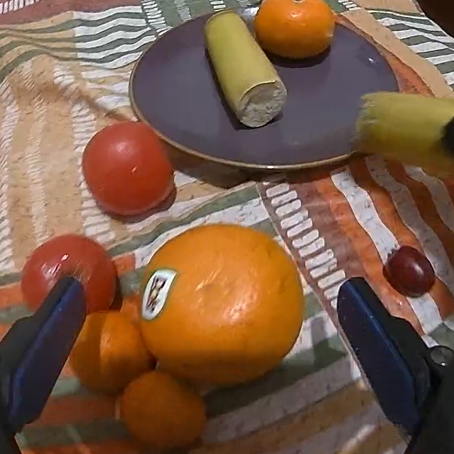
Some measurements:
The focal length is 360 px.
[request] Can you see whether the dark purple plate near (174, 86) or the large orange near (222, 304) is farther from the camera?
[reply] My answer is the dark purple plate.
[request] Before I pick it up, is the large orange near (222, 304) wider than 2.8 cm? Write 1 for yes and 0 for no.
[reply] 1
[request] please estimate depth for the patchwork striped cloth near (12, 57)
[centimetres]
[reply] About 26.3 cm.
